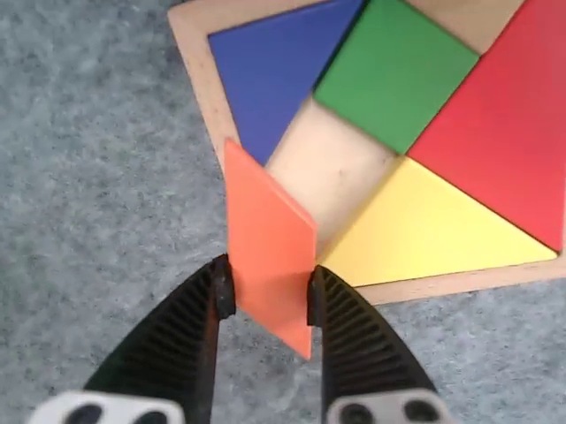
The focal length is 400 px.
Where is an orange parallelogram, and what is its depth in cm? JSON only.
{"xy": [268, 256], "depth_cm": 12.9}
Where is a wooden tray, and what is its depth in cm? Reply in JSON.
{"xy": [209, 89], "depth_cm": 13.6}
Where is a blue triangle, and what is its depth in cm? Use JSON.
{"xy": [274, 71], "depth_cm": 13.2}
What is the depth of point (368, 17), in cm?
12.3
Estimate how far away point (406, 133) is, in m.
0.14
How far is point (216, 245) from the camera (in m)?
0.17
